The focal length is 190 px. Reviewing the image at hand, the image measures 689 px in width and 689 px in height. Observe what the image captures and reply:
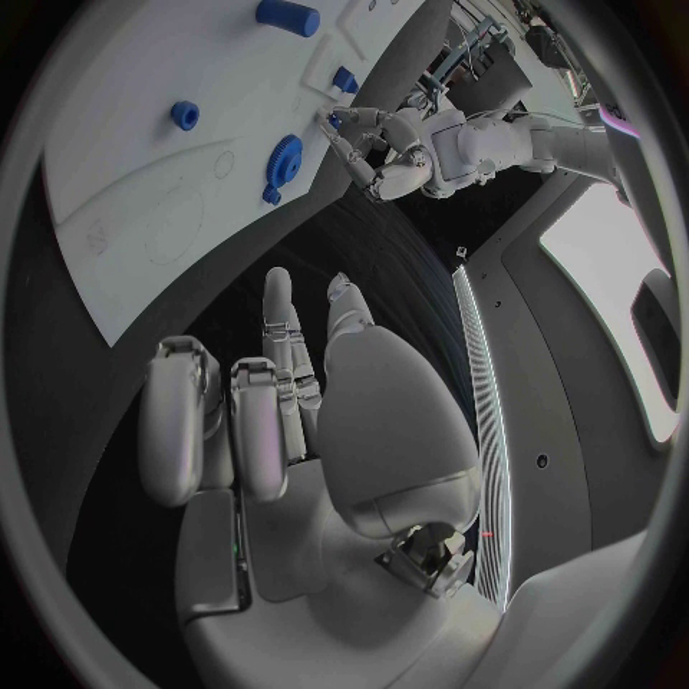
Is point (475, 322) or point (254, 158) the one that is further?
point (475, 322)

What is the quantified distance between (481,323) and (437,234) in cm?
110.5

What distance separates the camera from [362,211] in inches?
52.39

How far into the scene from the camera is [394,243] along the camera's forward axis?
4.822 ft

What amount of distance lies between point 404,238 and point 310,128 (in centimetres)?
170.4

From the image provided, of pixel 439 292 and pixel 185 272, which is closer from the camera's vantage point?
pixel 185 272

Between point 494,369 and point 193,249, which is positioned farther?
point 494,369

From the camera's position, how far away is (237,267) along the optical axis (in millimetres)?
307

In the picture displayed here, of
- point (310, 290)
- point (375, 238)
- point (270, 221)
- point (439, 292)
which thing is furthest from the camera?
point (439, 292)

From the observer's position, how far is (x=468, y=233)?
2042 mm

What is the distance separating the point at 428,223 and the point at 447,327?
124.7 cm

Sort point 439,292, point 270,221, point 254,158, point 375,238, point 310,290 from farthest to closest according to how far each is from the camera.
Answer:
point 439,292
point 375,238
point 310,290
point 270,221
point 254,158

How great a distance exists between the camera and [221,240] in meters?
0.204

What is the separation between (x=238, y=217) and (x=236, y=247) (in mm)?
64

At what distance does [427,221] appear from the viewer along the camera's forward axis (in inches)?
83.42

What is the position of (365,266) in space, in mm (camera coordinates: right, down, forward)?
(150, -352, 1058)

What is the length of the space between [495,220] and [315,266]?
8.247 feet

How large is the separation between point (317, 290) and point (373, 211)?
104.6cm

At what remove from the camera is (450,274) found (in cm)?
246.2

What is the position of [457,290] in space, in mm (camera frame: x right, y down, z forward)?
(1594, -575, 2294)

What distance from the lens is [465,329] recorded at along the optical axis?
1.931m

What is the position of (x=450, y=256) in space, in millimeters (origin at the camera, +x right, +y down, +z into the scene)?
(1553, -982, 2348)

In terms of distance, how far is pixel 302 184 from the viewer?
309 millimetres
